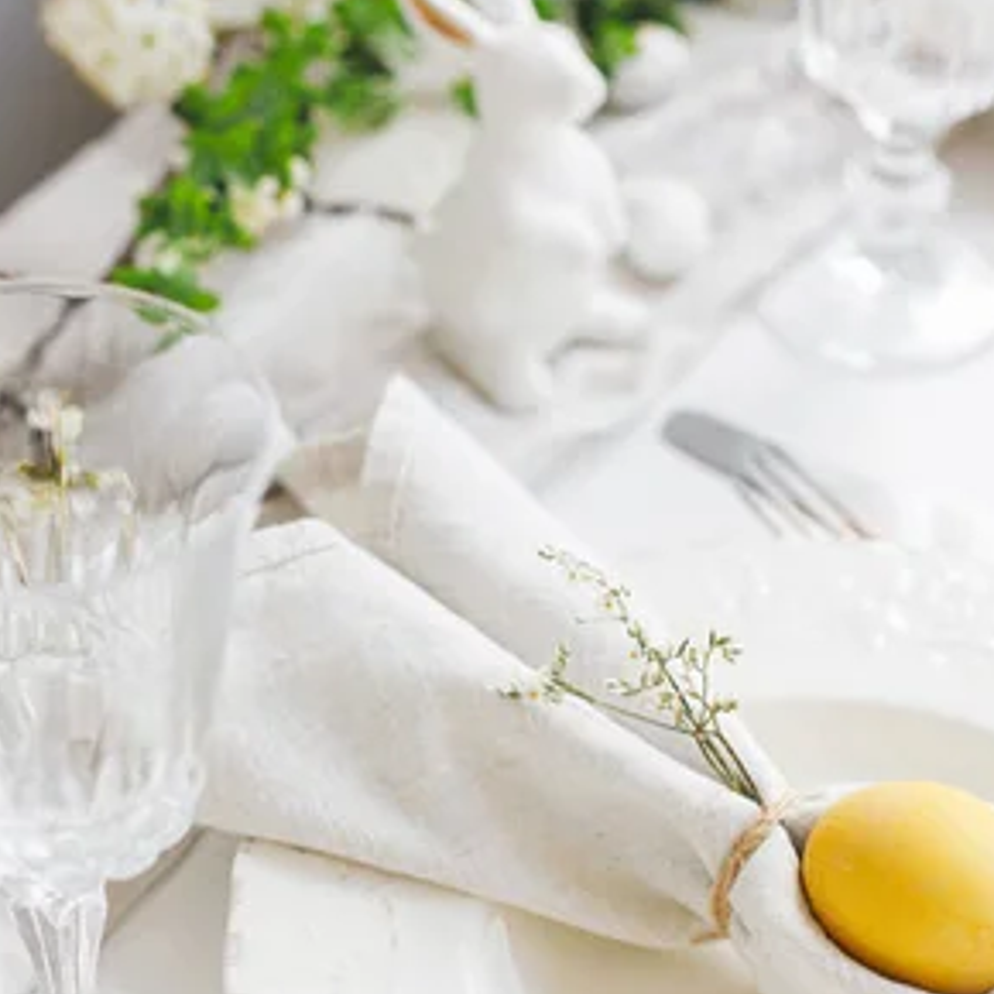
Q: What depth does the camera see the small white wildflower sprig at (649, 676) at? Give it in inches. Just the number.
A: 29.1
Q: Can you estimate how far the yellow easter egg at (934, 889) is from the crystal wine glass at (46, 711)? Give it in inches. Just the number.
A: 6.9
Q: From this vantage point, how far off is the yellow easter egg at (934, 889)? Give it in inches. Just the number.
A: 27.2
